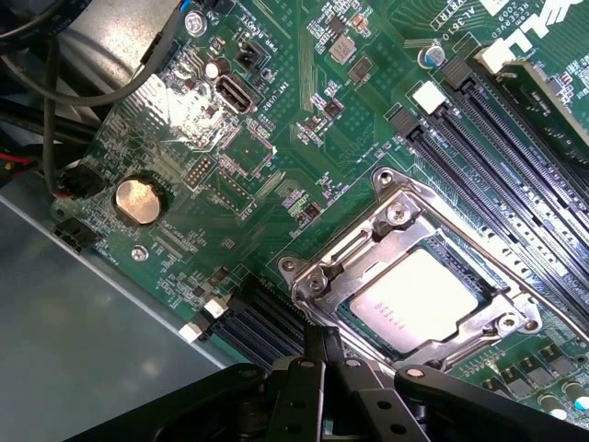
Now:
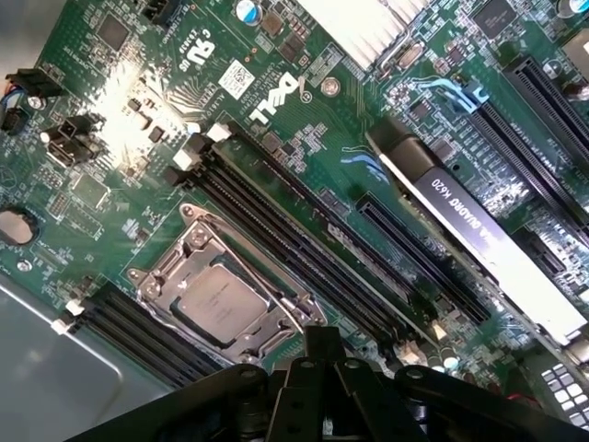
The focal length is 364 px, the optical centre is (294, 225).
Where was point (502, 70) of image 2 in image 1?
out of view
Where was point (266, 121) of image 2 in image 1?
[528, 47]
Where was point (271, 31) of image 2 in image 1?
out of view
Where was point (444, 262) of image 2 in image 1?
out of view
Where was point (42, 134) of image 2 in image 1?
[209, 67]
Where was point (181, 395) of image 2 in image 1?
on the gripper
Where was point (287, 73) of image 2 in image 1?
out of view
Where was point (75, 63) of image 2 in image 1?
out of view
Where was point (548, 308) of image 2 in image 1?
out of view
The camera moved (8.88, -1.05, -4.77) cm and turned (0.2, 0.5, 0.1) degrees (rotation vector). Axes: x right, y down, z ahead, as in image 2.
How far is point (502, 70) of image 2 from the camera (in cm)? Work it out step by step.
Same point in image 1: out of view, so can't triangulate
Depth by eye ≈ 14.7 cm
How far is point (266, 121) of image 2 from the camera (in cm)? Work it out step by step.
Same point in image 1: (528, 47)
Lens distortion: small
With the camera's turn undone = (528, 47) rotated by (-0.2, -0.5, -0.1) degrees = (523, 49)
Parallax in x = 523 - 266 = 257 px
Pixels from centre = 523 - 294 = 229 px
Depth = (focal length · move right - pixels from centre · move ahead) / parallax = (364 · 8.88 - 229 · (-4.77)) / 257 = (3232.32 - (-1092.33)) / 257 = 4324.65 / 257 = 16.8 cm
